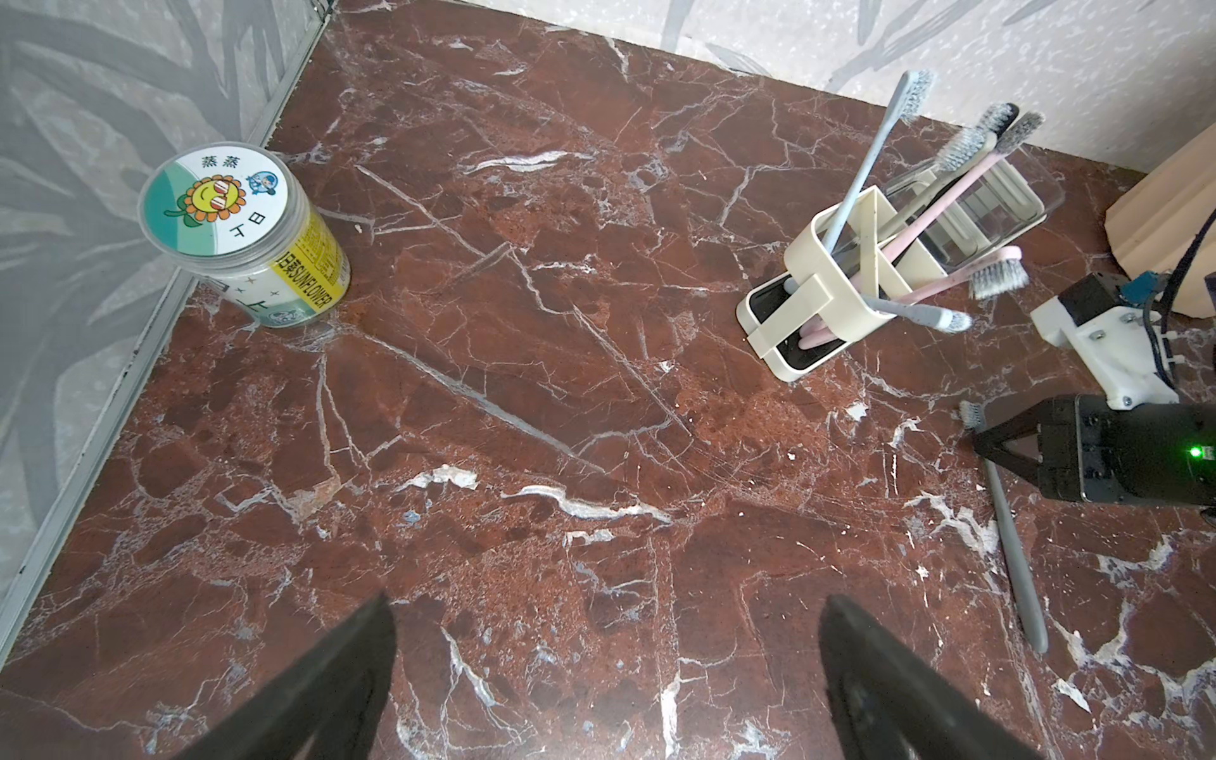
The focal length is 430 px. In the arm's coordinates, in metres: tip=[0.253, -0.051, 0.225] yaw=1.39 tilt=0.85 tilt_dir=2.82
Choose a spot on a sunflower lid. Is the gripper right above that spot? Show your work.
Sunflower lid: pixel (213, 204)
Spot straight below the gripper: (554, 575)
Offset right in the image ≈ -0.215 m
Offset up in the image ≈ 0.194 m
Image right, in the arm's axes = (cos(yaw), sin(yaw)) = (cos(1.39), sin(1.39)) = (0.180, 0.984)
Image up, in the arm's axes = (-sin(yaw), cos(yaw)) = (-0.984, 0.180)
Move = offset right × image right + offset up × image up = -0.215 × (0.180, 0.984) + 0.194 × (-0.984, 0.180) = (-0.230, -0.177) m
New position = tip + move = (0.253, -0.051) + (-0.230, -0.177) = (0.023, -0.228) m
Distance to move = √((-0.230)² + (-0.177)²) = 0.290 m
Lined up (within 0.02 m)? 0.290 ≥ 0.02, so no
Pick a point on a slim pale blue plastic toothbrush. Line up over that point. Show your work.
Slim pale blue plastic toothbrush: pixel (914, 85)
Spot straight below the gripper: (554, 575)
Offset right in the image ≈ 0.176 m
Offset up in the image ≈ 0.238 m
Image right, in the arm's axes = (cos(yaw), sin(yaw)) = (cos(1.39), sin(1.39)) = (0.180, 0.984)
Image up, in the arm's axes = (-sin(yaw), cos(yaw)) = (-0.984, 0.180)
Move = offset right × image right + offset up × image up = 0.176 × (0.180, 0.984) + 0.238 × (-0.984, 0.180) = (-0.203, 0.216) m
New position = tip + move = (0.253, -0.051) + (-0.203, 0.216) = (0.050, 0.165) m
Distance to move = √((-0.203)² + 0.216²) = 0.296 m
Lined up before moving (within 0.02 m)? 0.296 ≥ 0.02, so no
